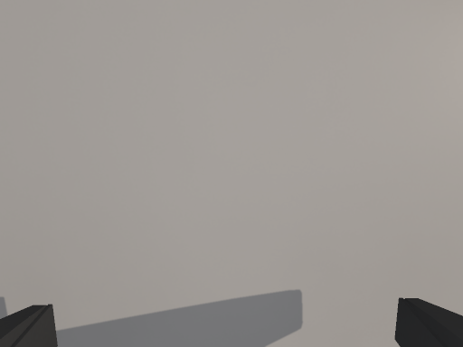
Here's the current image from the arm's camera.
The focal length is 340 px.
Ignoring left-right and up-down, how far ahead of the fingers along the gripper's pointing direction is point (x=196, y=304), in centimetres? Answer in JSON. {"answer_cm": 1.4}
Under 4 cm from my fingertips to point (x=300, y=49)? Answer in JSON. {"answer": false}
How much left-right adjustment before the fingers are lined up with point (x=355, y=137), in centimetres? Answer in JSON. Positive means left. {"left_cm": -3.7}
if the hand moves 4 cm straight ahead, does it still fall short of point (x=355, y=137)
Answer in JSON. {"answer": false}
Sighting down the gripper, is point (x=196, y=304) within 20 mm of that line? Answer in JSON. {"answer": true}
